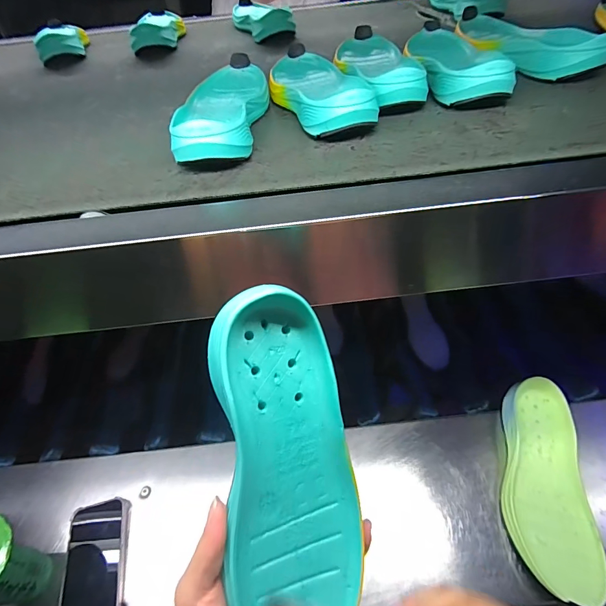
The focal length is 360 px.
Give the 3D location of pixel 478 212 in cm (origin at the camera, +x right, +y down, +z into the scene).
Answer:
(31.6, -16.3, 65.6)

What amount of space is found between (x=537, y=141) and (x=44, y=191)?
46.2 cm

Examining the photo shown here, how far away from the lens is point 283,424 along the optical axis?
0.766 feet

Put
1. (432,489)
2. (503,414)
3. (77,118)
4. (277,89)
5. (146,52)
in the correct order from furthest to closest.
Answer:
(146,52), (503,414), (432,489), (77,118), (277,89)

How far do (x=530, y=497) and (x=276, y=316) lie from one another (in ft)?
1.577

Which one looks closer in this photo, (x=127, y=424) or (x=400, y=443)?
(x=400, y=443)

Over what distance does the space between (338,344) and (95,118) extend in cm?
51.2

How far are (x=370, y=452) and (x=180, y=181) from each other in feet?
1.533

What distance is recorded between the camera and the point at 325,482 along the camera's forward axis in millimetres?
240

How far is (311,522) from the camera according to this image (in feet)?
0.769

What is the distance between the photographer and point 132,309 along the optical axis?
641 millimetres

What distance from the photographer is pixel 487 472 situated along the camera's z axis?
0.535 m

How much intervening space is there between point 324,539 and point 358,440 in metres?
0.360

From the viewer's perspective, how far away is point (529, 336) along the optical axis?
732 millimetres

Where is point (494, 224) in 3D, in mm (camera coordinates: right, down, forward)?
(353, -143, 669)

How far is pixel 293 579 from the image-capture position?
22.2 centimetres

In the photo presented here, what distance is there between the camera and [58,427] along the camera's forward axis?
68.8 centimetres

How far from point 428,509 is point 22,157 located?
675 millimetres

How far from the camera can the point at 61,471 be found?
0.592 meters

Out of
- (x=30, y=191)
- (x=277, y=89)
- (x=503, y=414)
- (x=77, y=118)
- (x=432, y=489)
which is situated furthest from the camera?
(x=503, y=414)

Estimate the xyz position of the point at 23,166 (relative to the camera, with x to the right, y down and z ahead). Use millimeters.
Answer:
(-299, -146, 390)

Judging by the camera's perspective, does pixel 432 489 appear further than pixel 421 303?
No

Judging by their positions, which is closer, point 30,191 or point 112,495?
point 30,191
